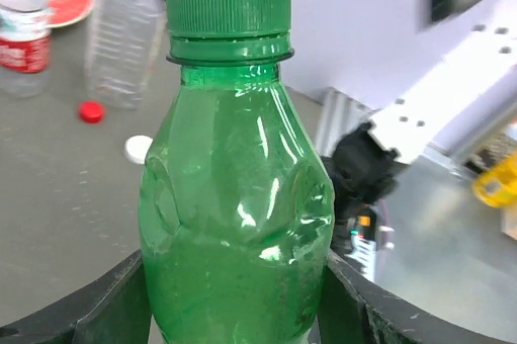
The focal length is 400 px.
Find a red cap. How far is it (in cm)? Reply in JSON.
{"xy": [90, 110], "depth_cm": 52.5}
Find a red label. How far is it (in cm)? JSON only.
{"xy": [27, 56], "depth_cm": 45.7}
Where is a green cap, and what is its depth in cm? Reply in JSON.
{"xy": [228, 15], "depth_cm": 9.5}
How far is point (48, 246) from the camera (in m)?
0.415
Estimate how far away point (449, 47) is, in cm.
67.6
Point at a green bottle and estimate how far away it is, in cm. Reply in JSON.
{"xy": [237, 218], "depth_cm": 10.3}
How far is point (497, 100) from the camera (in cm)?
70.4
